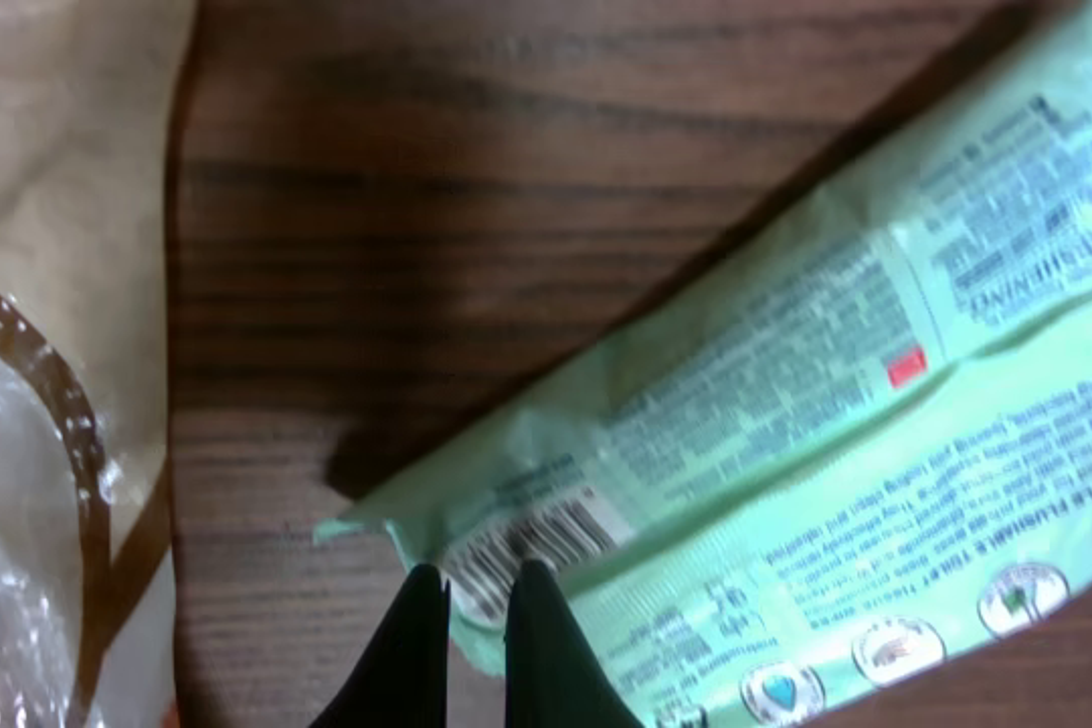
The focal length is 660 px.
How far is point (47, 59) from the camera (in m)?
0.069
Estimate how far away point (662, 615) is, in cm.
10.2
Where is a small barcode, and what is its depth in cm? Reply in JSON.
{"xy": [573, 528], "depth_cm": 9.7}
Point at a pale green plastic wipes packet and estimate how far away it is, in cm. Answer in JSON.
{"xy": [801, 474], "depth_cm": 9.3}
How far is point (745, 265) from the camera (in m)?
0.091
